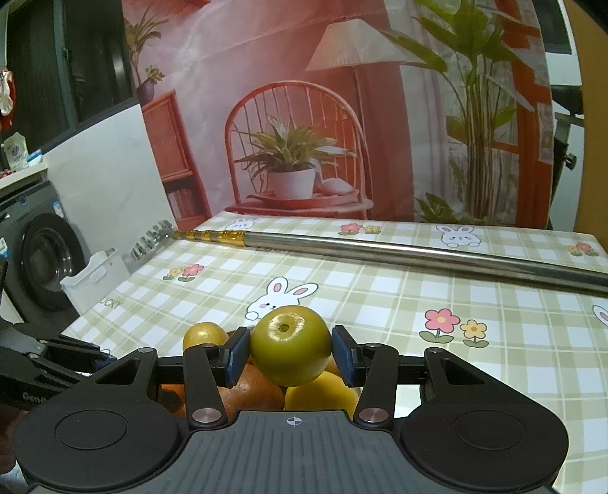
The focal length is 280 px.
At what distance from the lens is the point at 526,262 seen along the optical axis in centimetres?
28.5

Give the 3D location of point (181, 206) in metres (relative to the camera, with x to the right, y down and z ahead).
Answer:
(-0.421, -0.223, 0.993)

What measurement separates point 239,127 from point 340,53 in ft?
1.176

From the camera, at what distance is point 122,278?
1.165 m

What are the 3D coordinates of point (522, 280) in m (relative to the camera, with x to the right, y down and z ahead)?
(0.312, 0.020, 0.295)

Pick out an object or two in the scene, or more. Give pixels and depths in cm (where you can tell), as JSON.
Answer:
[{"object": "white box", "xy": [95, 274], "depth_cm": 106.8}, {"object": "washing machine", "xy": [42, 251]}, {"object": "green apple", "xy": [291, 344], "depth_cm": 12.0}]

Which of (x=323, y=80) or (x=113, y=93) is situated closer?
(x=323, y=80)

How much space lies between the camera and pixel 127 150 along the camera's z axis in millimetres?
1191

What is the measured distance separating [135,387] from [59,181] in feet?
5.639

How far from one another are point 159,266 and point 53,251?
1194mm

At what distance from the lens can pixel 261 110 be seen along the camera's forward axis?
0.693 metres

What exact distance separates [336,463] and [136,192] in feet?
5.186

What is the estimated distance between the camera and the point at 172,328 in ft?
1.226

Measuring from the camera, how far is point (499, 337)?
24.0 cm

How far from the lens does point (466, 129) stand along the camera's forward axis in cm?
52.2

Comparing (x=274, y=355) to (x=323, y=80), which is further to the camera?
(x=323, y=80)

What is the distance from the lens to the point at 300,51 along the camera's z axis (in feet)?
1.849

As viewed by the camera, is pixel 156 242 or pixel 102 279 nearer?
pixel 156 242
